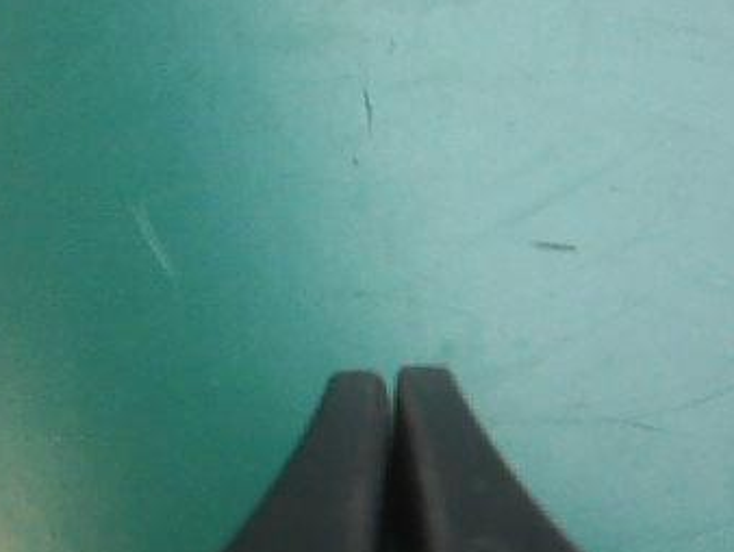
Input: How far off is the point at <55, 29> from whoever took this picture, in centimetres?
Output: 24.1 cm
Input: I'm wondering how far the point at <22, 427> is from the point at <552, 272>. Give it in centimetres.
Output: 11.5 cm
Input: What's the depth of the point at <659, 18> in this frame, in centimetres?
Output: 23.9 cm
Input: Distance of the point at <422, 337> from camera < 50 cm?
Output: yep
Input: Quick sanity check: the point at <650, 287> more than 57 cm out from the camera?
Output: nope
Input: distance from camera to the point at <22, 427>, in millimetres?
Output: 229 mm
